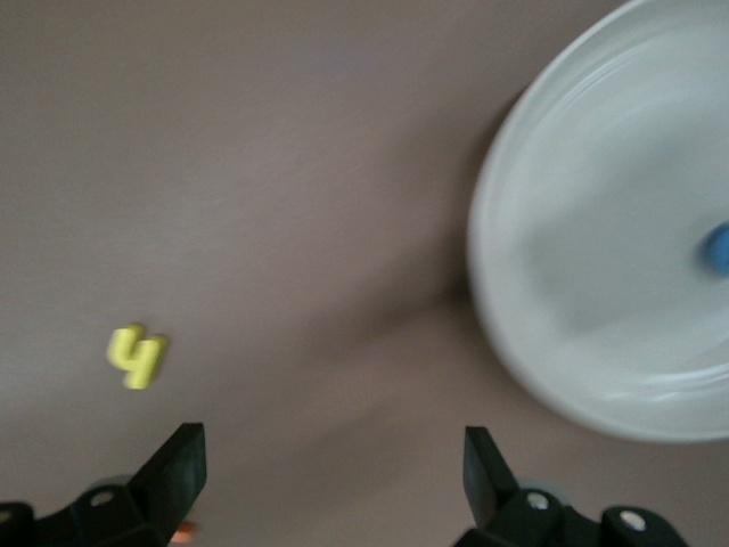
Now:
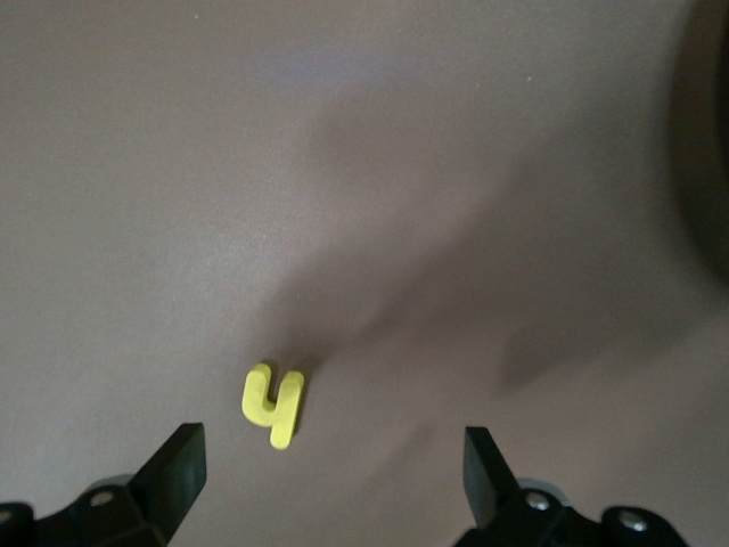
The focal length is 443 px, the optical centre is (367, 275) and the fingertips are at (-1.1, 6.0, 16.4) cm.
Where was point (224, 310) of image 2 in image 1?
[120, 276]
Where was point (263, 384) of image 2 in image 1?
[131, 339]
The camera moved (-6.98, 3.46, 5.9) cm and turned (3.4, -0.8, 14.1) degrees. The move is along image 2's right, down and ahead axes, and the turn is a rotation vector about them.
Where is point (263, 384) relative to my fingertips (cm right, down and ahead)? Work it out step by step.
In image 1: (131, 339)
Lens distortion: small
Corrected for the turn = (131, 339) rotated by (-3.4, 0.8, -14.1) degrees = (162, 421)
Parallax in x = 162 − 263 = -101 px
Pixels from centre = 162 − 367 = -205 px
Depth = (focal length × move right − pixels from centre × move ahead) ÷ parallax = (443 × (-6.98) − (-205) × 5.9) ÷ (-101) = (-3092.14 − (-1209.5)) ÷ (-101) = -1882.64 ÷ (-101) = 18.6 cm
Right of the camera = (x − centre x) × depth ÷ focal length = (263 − 367) × 18.6 ÷ 443 = -4.4 cm
Down from the camera = (y − centre y) × depth ÷ focal length = (384 − 275) × 18.6 ÷ 443 = 4.6 cm
Offset = (right, down, depth) − fingertips = (-4.4, 4.6, 18.6) − (-1.1, 6.0, 16.4) = (-3.3, -1.4, 2.2) cm
Between the fingers? no
